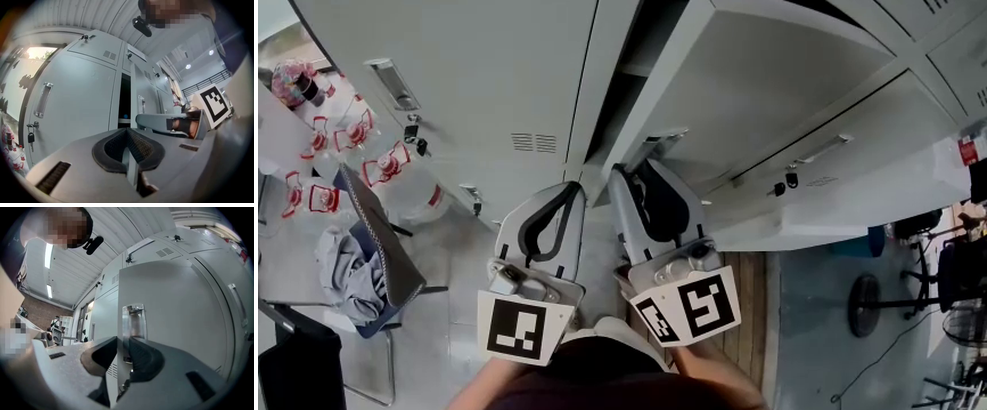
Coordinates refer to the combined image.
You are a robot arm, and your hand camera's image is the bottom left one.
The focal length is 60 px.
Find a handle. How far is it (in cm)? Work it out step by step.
Pixel: (133, 320)
Endpoints: (122, 333), (146, 333)
Span in pixels = 146 - 122 = 24 px
Physical span ≈ 4.4 cm
Distance = focal length · physical span / span in pixels = 60 · 4.4 / 24 = 11.0 cm
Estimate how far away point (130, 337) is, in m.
0.104
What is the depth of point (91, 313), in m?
0.389
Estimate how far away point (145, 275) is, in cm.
13.0
